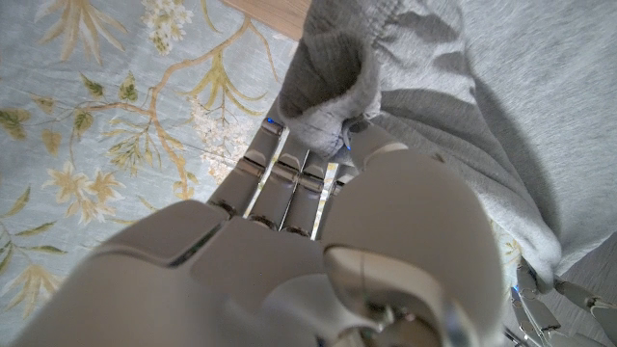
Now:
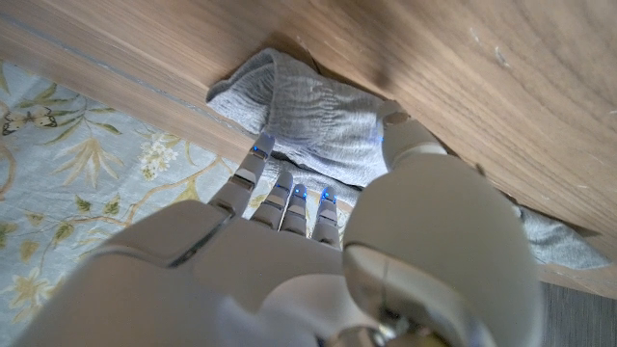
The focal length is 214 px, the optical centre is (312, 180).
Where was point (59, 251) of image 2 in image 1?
[85, 143]
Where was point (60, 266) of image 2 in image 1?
[93, 161]
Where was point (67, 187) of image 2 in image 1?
[66, 63]
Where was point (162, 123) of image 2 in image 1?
out of view
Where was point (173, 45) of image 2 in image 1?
out of view
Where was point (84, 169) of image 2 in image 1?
[79, 36]
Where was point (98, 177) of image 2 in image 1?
[100, 49]
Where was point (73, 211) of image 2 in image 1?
[85, 96]
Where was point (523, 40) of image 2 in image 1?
out of view
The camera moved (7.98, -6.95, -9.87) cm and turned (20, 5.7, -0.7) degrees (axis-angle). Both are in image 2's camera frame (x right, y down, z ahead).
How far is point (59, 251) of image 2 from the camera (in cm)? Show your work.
Match in image 1: (85, 143)
Lens distortion: small, but non-square pixels can throw off triangulation
Depth by eye ≈ 42.6 cm
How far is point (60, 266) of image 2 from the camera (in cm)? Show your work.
Match in image 1: (93, 161)
Lens distortion: small, but non-square pixels can throw off triangulation
Depth by eye ≈ 42.4 cm
